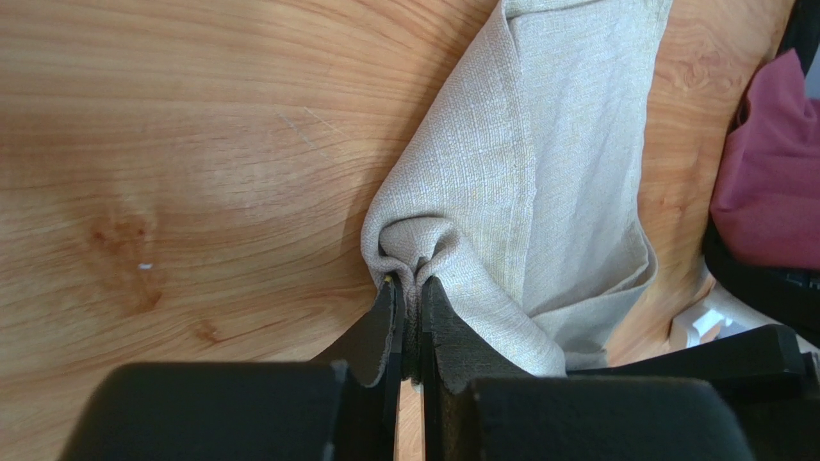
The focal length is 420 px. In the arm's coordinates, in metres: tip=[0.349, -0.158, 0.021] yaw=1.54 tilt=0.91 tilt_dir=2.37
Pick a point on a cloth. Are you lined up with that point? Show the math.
Cloth: at (764, 209)
Spot straight below the gripper: (390, 276)
Error right in the image ≈ 0.444 m
Error up in the image ≈ -0.020 m (measured in the arm's xy plane; from this camera angle, the point appears above the landing spot)
Image right, in the arm's axes = (cos(yaw), sin(yaw)) = (cos(1.54), sin(1.54)) = (0.031, 1.000)
Image up, in the arm's axes = (-sin(yaw), cos(yaw)) = (-1.000, 0.031)
Move = error right · image right + error up · image up = 0.444 · (0.031, 1.000) + (-0.020) · (-1.000, 0.031) = (0.034, 0.443) m
Target = tip + move = (0.349, -0.158) + (0.034, 0.443) = (0.383, 0.285) m
Distance to move = √(0.034² + 0.443²) = 0.444 m
Lined up (within 0.02 m)? 0.444 ≥ 0.02, so no
